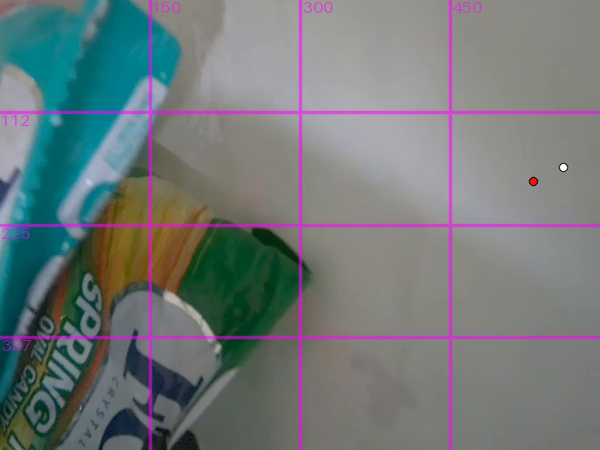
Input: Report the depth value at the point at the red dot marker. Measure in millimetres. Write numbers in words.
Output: one hundred six millimetres
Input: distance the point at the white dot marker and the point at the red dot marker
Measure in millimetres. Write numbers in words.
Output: five millimetres
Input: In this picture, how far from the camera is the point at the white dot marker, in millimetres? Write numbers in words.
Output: one hundred five millimetres
